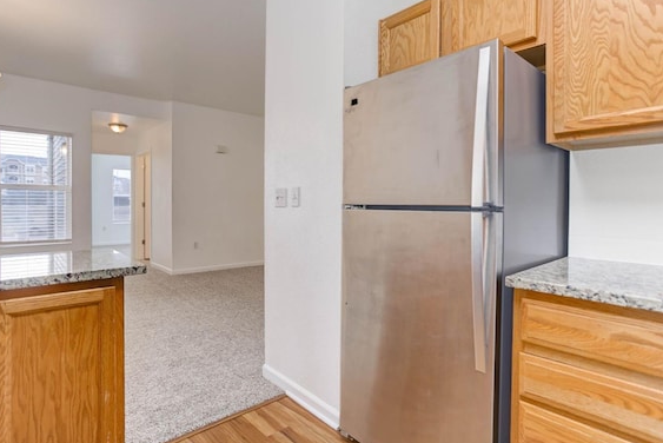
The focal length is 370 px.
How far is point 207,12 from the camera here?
297cm

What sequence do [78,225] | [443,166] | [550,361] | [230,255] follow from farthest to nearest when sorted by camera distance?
[230,255] → [78,225] → [443,166] → [550,361]

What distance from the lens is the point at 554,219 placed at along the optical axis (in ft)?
5.02

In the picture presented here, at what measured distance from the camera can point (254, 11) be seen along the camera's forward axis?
9.68 ft

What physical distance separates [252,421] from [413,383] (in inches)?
38.1

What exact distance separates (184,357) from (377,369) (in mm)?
1678

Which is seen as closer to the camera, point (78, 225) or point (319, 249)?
point (319, 249)

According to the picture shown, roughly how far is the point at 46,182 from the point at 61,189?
185mm

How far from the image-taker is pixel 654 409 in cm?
92

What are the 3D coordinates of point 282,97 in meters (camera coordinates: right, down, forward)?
(-0.30, -0.76, 2.23)

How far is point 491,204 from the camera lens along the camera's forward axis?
1203mm

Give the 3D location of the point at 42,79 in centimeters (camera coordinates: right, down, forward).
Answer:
(-362, -179, 473)

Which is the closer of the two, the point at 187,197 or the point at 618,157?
the point at 618,157

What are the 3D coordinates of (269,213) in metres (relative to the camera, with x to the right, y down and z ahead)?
(-0.40, -0.05, 2.37)

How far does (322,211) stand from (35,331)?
4.03ft

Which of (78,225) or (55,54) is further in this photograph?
(78,225)

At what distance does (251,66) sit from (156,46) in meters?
0.96

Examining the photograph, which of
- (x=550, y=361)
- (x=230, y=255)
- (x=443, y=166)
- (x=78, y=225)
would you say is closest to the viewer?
(x=550, y=361)

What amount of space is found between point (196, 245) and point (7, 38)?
3.32m

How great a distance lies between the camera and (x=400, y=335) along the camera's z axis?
4.90 feet

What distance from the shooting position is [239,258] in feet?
21.2

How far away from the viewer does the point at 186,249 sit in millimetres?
5839

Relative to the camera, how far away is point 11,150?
15.6ft
